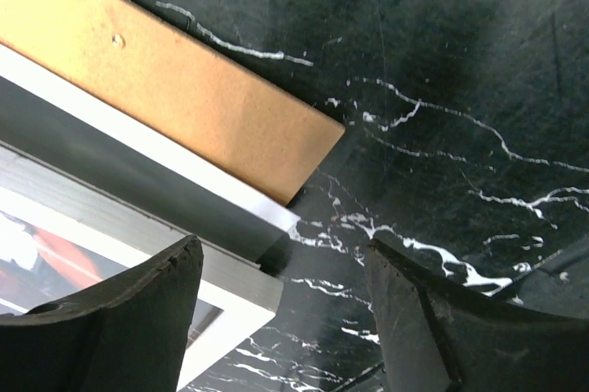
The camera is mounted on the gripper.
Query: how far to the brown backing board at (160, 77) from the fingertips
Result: 79mm
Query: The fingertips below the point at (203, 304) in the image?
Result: no
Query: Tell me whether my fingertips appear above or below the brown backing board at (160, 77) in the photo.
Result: below
